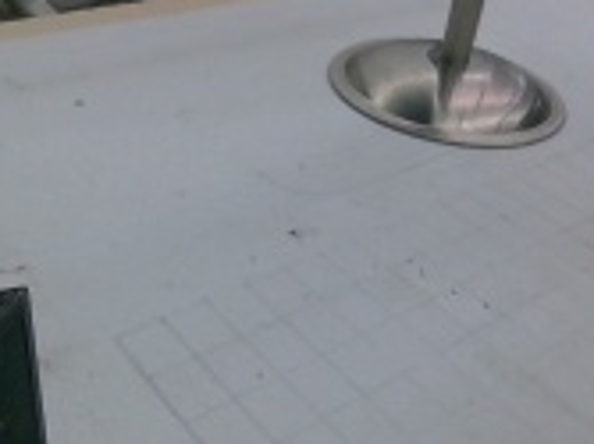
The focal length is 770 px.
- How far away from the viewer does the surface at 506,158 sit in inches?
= 17.0
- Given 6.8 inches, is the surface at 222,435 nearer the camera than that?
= no
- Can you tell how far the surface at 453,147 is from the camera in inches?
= 17.1
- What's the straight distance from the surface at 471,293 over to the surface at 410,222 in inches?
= 2.1
